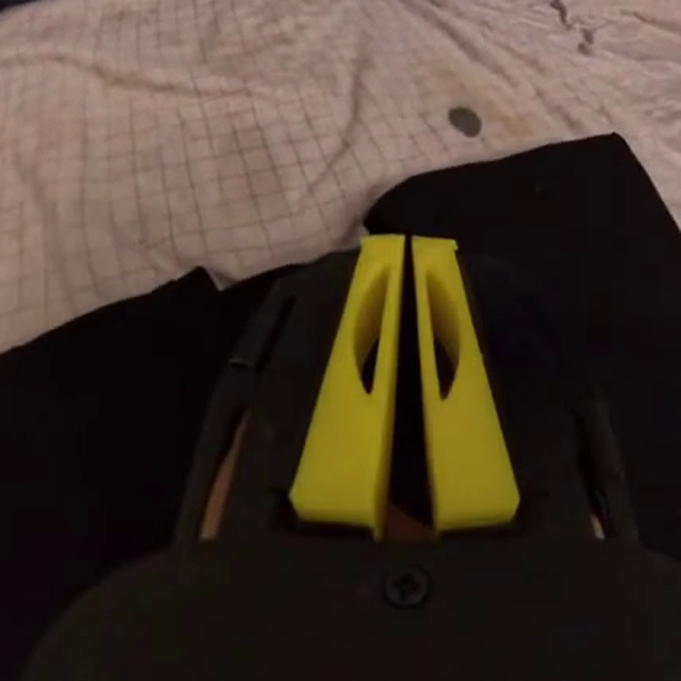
Say the depth of the point at (195,173).
A: 24.9cm
B: 37.5cm

B

the point at (545,208) further from lens than the point at (339,64)
A: No
B: Yes

A

Tell me the distance from the viewpoint to the point at (453,151).
A: 64.7cm
B: 25.9cm
C: 40.9cm
D: 16.4cm

C

please estimate depth for the point at (72,326)
A: 14.6cm
B: 29.3cm

B

What's the distance to the point at (55,480) from the camera position?
A: 110.5cm
B: 52.5cm
C: 232.3cm
D: 25.0cm

D

